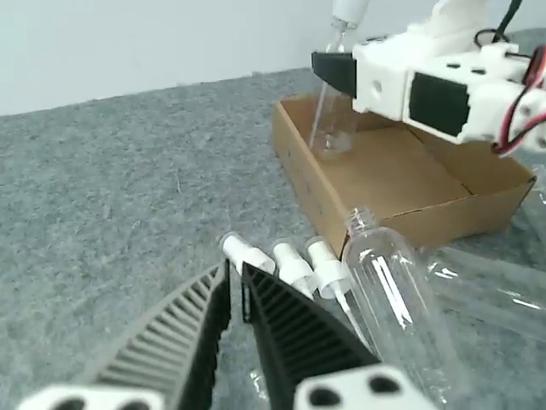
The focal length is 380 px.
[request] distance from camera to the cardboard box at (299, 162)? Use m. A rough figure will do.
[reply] 0.34 meters.
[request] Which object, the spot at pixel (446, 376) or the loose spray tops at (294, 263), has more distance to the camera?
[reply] The loose spray tops at (294, 263).
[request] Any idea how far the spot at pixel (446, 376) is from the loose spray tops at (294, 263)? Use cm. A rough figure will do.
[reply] 12 centimeters.
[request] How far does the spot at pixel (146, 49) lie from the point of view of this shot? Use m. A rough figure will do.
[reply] 0.48 meters.
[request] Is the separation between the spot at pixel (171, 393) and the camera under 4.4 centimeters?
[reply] Nope.
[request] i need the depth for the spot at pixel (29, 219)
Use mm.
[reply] 336 millimeters.
